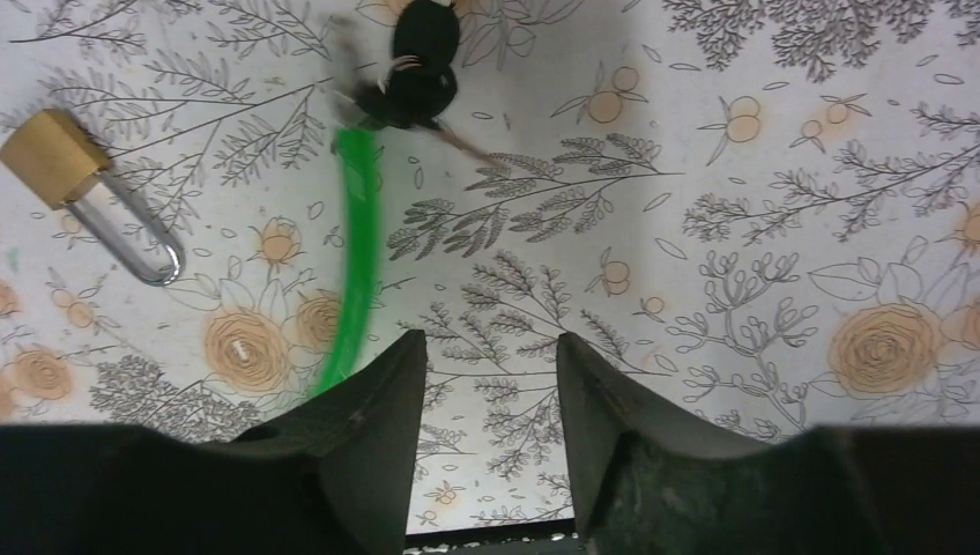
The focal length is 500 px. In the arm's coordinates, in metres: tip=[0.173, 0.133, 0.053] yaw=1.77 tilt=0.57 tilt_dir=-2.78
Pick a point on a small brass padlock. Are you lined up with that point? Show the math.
Small brass padlock: at (49, 153)
Where the gripper would land: (507, 290)
Offset right in the picture: about -0.168 m
Offset up in the picture: about 0.055 m
Picture right, in the arm's axes = (cos(yaw), sin(yaw)) = (cos(1.77), sin(1.77)) = (-0.198, 0.980)
Picture up, in the arm's axes = (-sin(yaw), cos(yaw)) = (-0.980, -0.198)
Move = offset right * picture right + offset up * picture up = -0.168 * (-0.198, 0.980) + 0.055 * (-0.980, -0.198) = (-0.021, -0.176) m
Target = tip + move = (0.173, 0.133) + (-0.021, -0.176) = (0.152, -0.043) m
Length of the move = sqrt((-0.021)^2 + (-0.176)^2) = 0.177 m
Lined up (within 0.02 m)? 0.177 >= 0.02, so no
